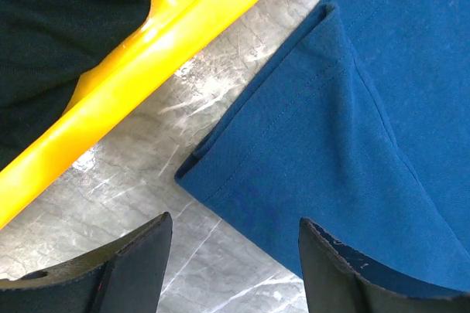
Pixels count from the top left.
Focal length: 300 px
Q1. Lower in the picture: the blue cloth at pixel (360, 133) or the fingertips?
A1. The fingertips

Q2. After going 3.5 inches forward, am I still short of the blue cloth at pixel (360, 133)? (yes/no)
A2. No

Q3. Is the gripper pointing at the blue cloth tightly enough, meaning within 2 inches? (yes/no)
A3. No

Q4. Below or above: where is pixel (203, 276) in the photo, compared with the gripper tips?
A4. Below

